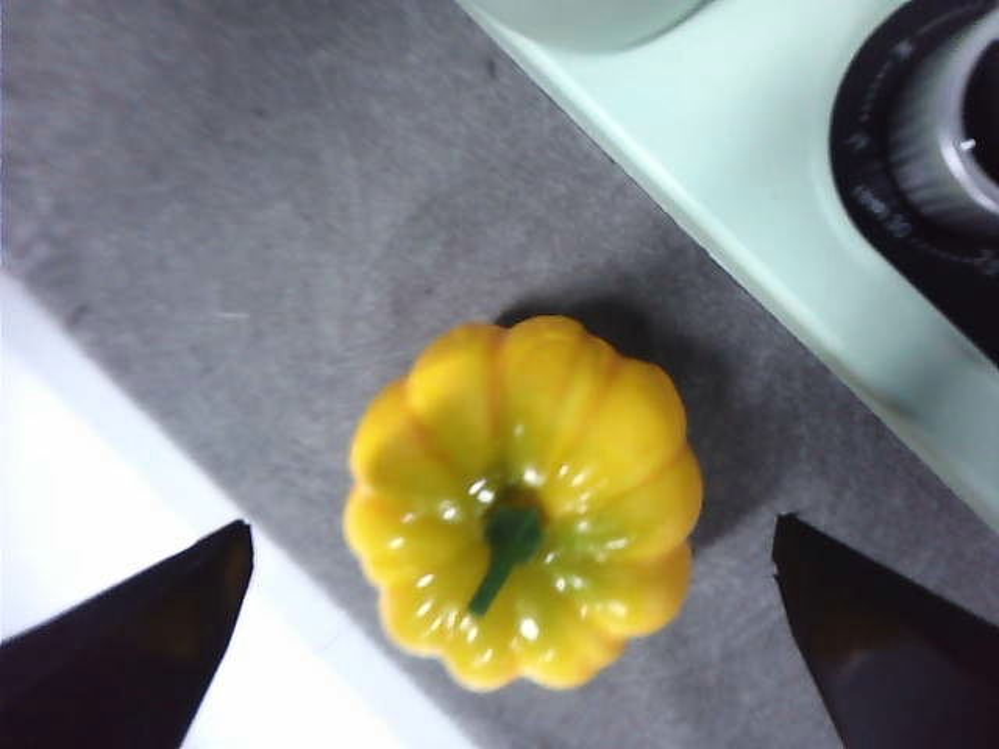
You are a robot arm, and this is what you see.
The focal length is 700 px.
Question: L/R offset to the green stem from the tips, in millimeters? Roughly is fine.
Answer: Around 1 mm left.

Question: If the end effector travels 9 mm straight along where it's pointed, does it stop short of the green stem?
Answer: yes

